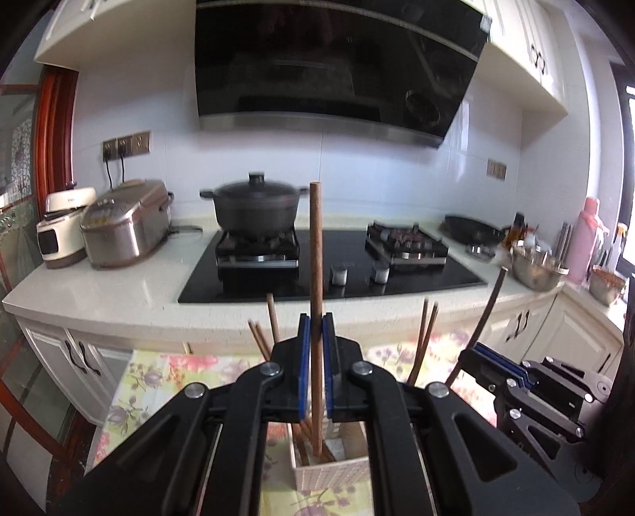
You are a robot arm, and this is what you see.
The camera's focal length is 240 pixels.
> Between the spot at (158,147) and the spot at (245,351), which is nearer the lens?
the spot at (245,351)
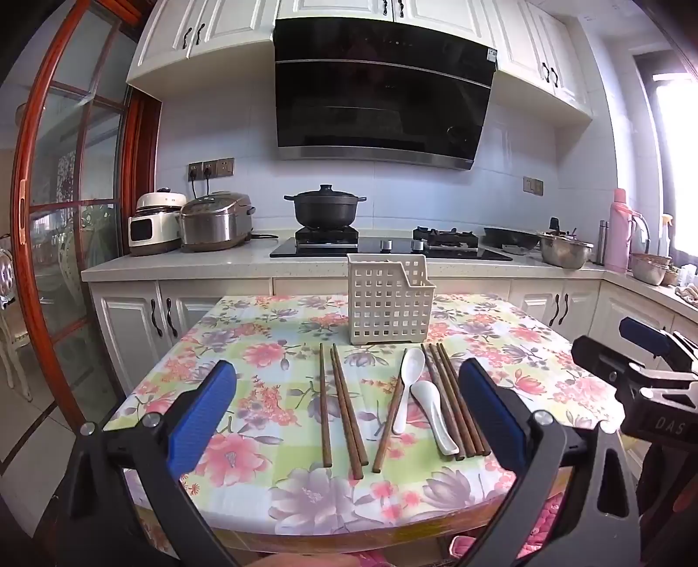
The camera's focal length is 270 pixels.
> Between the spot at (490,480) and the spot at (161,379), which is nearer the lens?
the spot at (490,480)
